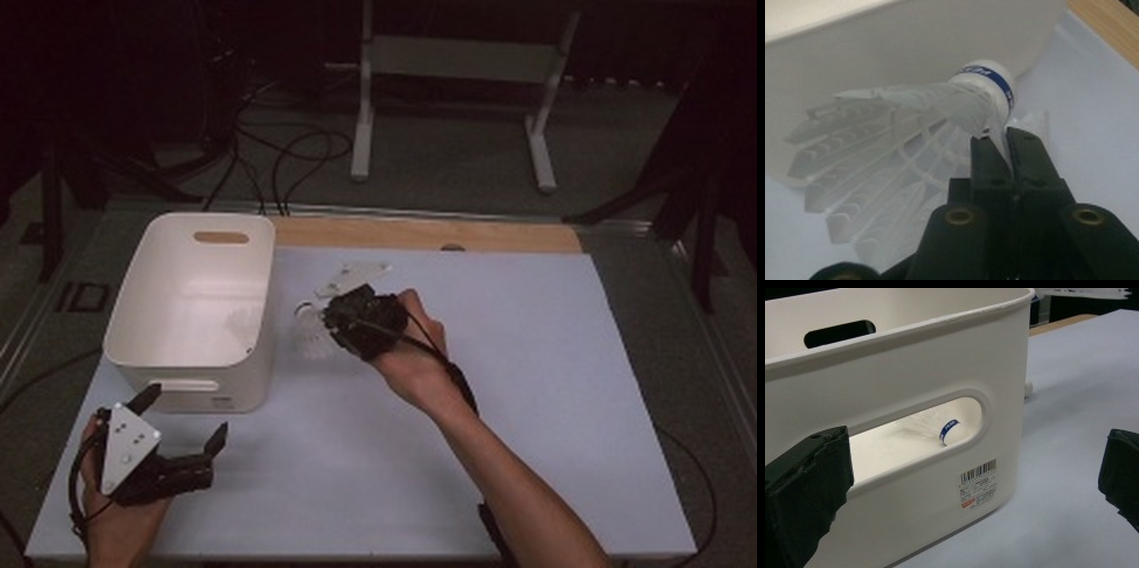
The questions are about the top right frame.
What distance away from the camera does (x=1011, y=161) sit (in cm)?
9.6

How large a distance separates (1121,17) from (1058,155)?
9.23 inches

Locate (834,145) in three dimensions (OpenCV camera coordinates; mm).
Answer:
(-42, 2, 132)

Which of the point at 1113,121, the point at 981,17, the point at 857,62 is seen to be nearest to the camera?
the point at 857,62

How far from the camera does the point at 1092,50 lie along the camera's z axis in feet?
1.169

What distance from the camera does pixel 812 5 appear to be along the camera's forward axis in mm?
327

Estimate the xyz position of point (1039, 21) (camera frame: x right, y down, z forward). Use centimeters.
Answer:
(6.0, -8.2, 24.6)

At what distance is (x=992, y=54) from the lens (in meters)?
0.240

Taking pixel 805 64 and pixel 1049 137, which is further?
pixel 1049 137

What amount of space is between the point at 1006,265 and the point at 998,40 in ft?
0.576

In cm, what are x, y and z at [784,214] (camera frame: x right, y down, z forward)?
(-11.0, 4.9, 24.2)

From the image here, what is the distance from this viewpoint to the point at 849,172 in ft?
0.442

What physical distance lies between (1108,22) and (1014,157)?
385mm

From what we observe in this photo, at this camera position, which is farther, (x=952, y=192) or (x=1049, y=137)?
(x=1049, y=137)

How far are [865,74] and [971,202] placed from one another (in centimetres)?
11.1

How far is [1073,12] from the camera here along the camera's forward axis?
41.4 cm

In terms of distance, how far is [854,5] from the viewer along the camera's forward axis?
340mm

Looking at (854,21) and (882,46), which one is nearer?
(854,21)

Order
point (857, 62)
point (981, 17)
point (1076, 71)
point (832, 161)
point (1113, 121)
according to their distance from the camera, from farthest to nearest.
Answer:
point (1076, 71), point (1113, 121), point (981, 17), point (857, 62), point (832, 161)

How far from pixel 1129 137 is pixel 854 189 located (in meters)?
0.257

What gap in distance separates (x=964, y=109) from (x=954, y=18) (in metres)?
0.077

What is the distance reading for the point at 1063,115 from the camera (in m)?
0.310

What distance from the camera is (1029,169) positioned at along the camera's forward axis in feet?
0.284
